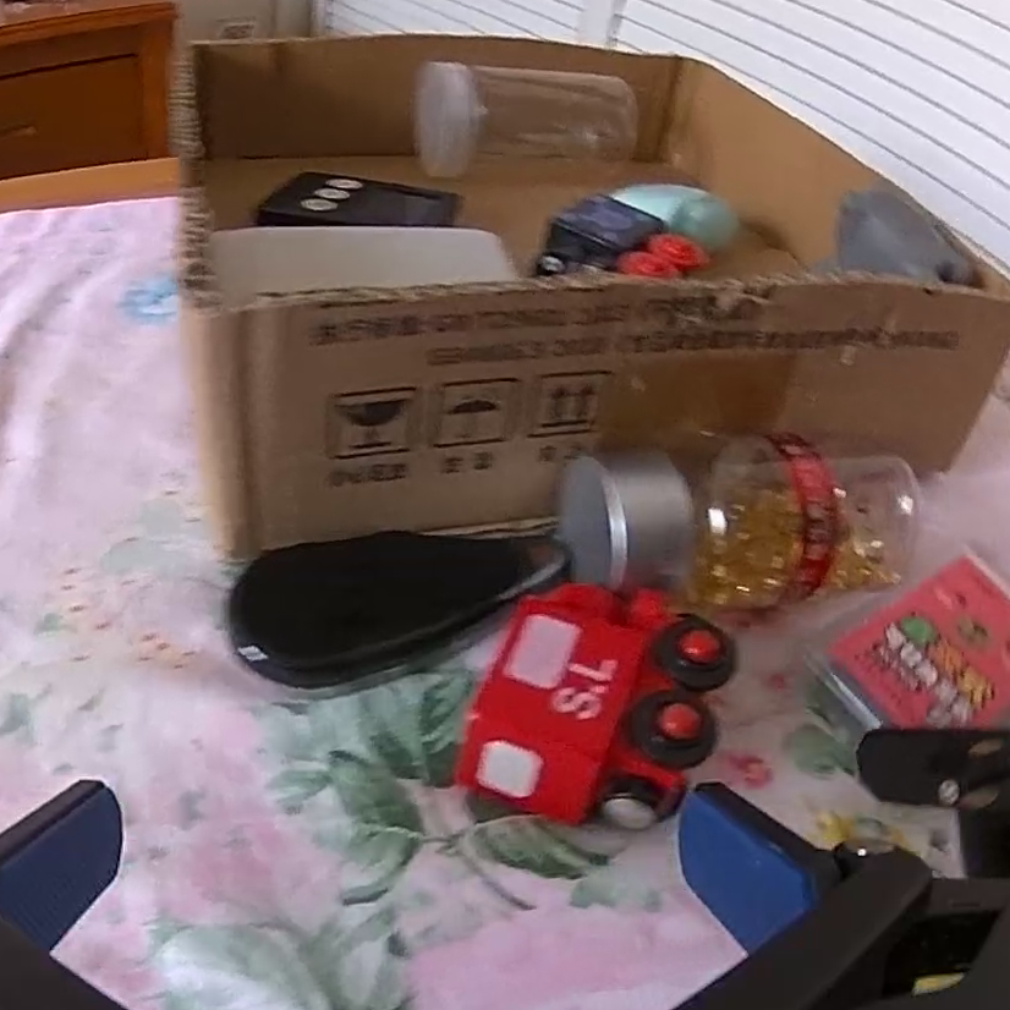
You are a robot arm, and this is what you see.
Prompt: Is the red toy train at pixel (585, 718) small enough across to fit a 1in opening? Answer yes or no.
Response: no

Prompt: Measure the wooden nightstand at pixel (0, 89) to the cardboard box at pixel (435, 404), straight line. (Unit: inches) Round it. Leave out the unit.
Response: 39

